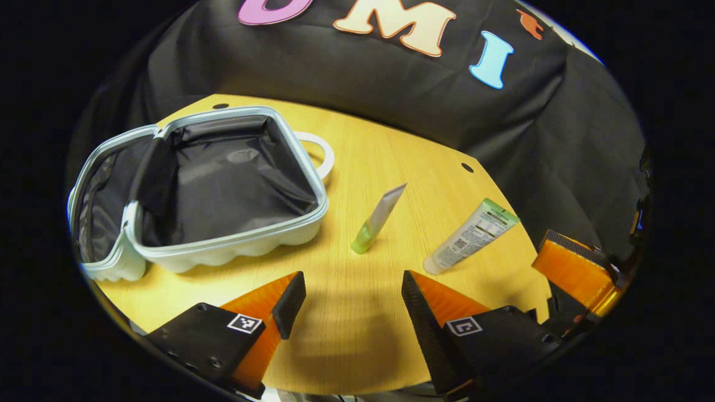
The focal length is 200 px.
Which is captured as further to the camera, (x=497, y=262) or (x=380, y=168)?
(x=380, y=168)

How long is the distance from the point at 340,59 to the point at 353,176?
1.383 feet

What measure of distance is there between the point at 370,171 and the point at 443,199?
18.6 centimetres

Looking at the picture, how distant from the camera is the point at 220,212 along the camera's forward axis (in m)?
0.217

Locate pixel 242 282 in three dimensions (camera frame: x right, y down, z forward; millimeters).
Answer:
(-135, 110, 186)

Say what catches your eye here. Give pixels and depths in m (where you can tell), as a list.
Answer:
- suitcase [210, 181]: 0.242 m
- slim tube [378, 218]
- wider tube [470, 236]: 0.201 m
- wooden table [358, 341]: 0.175 m

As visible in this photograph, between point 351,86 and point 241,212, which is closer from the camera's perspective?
point 241,212

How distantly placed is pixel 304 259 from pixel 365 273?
83mm

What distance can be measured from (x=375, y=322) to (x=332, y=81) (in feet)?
2.190

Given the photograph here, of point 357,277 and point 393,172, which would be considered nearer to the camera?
point 357,277

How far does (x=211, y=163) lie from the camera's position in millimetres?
266

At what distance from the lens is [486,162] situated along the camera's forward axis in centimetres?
70.2

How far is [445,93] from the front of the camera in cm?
50.7

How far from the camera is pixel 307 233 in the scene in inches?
8.94

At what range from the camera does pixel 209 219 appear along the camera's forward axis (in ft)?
0.662

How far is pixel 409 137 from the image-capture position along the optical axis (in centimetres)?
63.5

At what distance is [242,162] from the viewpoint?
293mm

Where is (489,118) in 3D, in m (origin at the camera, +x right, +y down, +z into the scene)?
(0.495, -0.349, 0.558)
